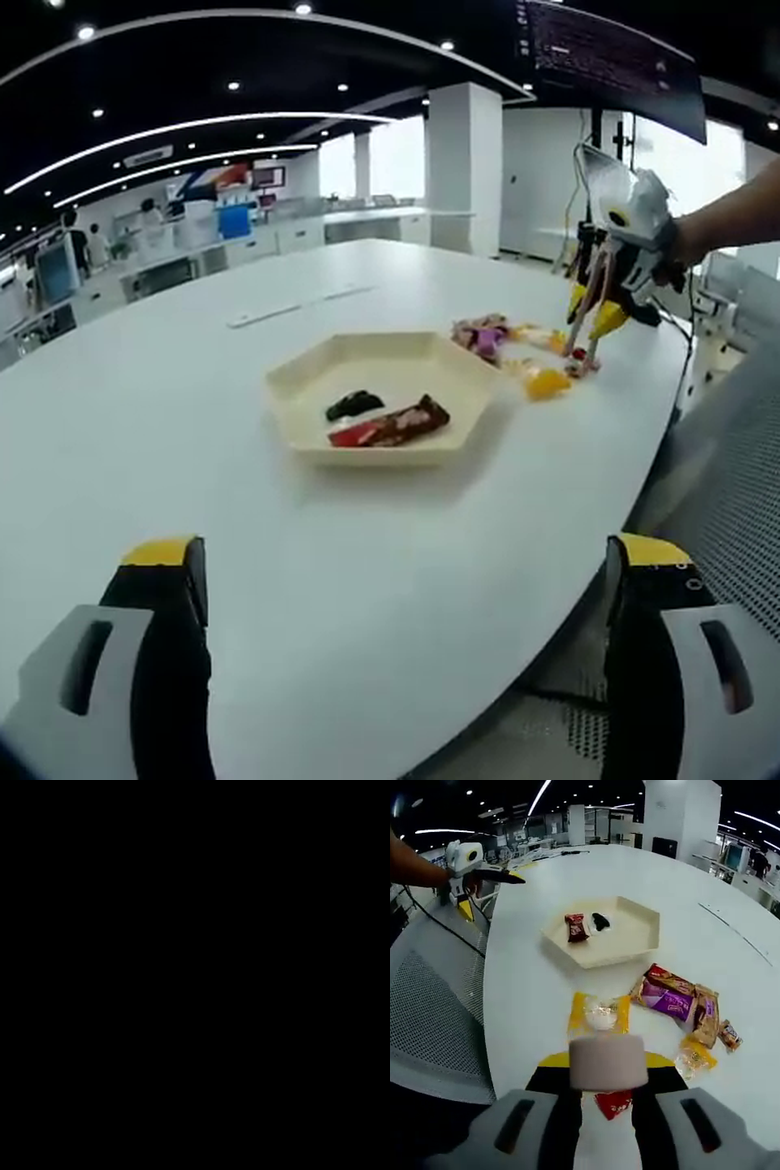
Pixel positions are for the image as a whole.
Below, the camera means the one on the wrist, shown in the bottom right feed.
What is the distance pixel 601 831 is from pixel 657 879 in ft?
22.226

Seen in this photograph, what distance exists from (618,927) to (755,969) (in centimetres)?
30.9

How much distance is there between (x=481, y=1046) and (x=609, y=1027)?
0.578ft

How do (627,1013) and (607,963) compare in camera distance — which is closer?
(627,1013)

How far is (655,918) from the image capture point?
296 millimetres

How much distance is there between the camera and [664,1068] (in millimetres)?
73

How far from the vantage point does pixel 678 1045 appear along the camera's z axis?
0.164 metres

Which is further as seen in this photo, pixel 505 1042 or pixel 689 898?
pixel 689 898

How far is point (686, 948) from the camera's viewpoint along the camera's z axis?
0.274m

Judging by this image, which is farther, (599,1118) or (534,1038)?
(534,1038)

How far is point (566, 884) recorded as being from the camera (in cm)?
52.4

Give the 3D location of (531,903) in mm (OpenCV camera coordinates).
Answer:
(-156, -202, 441)

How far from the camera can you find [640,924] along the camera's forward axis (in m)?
0.318

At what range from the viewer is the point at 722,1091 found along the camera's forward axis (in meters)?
0.112

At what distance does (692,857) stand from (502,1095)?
3442 millimetres

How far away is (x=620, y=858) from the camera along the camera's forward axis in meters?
0.843

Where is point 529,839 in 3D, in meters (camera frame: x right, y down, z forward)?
(-2.139, -4.761, 4.429)
